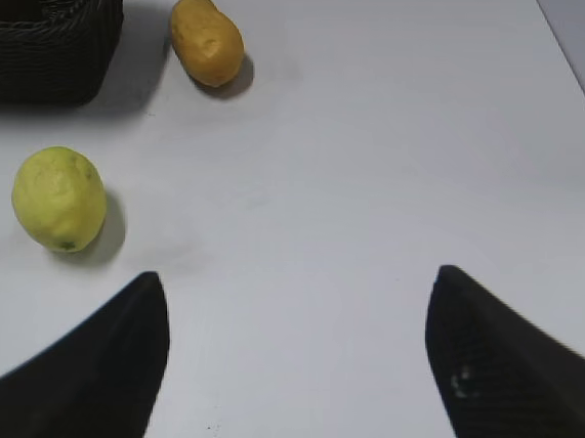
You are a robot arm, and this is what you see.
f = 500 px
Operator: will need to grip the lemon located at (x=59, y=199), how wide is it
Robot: 7.8 cm
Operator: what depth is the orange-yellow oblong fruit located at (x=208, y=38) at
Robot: 47.9 cm
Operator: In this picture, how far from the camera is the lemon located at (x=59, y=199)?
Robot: 36.4 cm
